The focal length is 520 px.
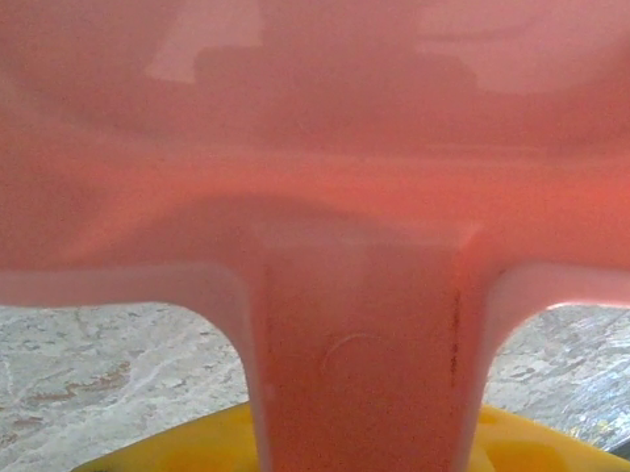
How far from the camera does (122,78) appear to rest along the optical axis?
0.079 m

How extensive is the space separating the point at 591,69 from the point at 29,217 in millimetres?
79

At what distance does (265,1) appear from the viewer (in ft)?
0.244

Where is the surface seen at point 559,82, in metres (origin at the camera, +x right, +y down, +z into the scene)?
(0.037, -0.023, 0.074)

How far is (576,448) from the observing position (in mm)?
67

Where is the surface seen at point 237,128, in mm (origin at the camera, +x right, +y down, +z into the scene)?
(-12, -16, 79)

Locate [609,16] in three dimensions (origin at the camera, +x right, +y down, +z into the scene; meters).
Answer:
(0.043, -0.032, 0.072)

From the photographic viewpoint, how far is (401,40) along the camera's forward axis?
0.245ft

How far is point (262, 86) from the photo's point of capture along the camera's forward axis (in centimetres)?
7.8

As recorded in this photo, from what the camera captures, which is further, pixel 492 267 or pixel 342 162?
pixel 342 162

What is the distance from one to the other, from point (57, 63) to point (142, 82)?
0.042 ft

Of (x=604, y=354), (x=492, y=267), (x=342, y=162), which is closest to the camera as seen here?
(x=492, y=267)

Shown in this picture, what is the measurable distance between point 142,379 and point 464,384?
0.113m

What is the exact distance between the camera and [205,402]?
15.5 centimetres

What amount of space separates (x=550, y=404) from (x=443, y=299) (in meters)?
0.133

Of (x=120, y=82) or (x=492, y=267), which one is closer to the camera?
(x=492, y=267)

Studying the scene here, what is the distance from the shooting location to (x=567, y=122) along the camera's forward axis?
74 millimetres

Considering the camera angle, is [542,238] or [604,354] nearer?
[542,238]

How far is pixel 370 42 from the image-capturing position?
7.5cm

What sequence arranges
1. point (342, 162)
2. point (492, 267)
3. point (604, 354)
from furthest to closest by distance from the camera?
point (604, 354)
point (342, 162)
point (492, 267)

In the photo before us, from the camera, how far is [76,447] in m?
0.168

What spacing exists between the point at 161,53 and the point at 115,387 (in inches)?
4.11
